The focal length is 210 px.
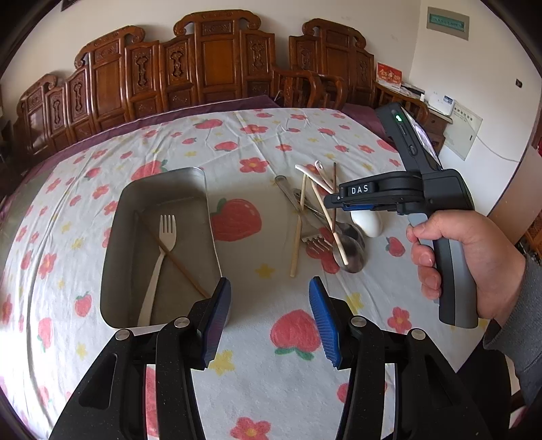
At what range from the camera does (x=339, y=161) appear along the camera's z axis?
1.324 feet

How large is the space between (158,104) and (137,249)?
1158mm

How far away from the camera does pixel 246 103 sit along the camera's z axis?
0.986 meters

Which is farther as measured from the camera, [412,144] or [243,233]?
[243,233]

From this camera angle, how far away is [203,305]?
0.095 m

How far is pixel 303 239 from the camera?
10.29 inches

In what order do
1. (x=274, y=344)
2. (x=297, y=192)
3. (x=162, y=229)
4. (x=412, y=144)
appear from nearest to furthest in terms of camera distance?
(x=412, y=144) → (x=274, y=344) → (x=162, y=229) → (x=297, y=192)

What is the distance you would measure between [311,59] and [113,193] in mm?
1398

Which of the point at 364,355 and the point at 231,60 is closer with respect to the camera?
the point at 364,355

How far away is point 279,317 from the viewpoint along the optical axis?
0.197 meters

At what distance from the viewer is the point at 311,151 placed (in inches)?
16.68

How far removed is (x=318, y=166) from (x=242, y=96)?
3.365 ft

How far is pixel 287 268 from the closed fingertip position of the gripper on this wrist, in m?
0.107

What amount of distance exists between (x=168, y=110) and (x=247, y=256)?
1210 millimetres

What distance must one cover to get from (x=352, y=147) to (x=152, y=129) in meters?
0.570

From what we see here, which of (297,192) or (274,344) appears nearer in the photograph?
(274,344)

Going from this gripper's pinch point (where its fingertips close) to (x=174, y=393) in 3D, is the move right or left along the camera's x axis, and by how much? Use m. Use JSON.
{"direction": "left", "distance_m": 0.029}

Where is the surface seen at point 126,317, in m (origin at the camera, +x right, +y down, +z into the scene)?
(-0.152, 0.091, 0.166)

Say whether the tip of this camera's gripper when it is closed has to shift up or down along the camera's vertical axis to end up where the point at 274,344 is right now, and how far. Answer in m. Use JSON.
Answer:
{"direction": "down", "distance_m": 0.074}

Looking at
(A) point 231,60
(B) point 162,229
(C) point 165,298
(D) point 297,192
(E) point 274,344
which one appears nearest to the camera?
(E) point 274,344

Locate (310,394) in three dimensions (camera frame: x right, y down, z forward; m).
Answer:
(0.036, 0.150, 0.145)

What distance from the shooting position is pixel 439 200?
0.412 feet

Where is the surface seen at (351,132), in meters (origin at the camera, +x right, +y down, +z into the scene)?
(0.240, -0.291, 0.536)

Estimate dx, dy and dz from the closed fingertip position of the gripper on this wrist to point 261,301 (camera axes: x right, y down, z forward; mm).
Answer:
(-9, 38, 77)

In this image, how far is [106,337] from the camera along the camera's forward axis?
0.508 ft

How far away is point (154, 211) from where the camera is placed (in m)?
0.277

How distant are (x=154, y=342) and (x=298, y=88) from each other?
1022mm
